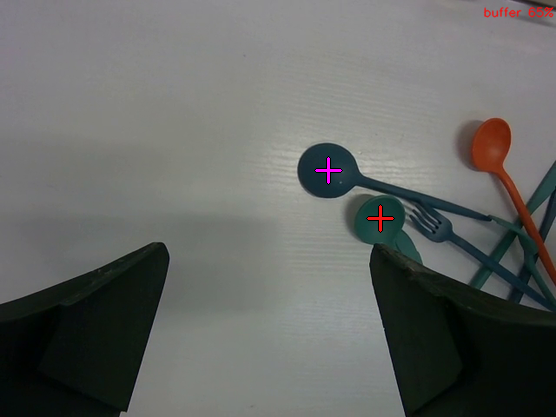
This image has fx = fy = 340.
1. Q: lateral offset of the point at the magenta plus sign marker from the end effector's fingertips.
Right by 0.042 m.
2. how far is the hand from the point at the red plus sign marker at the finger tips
Roughly 0.140 m.
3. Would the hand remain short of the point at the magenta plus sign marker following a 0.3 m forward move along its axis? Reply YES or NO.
NO.
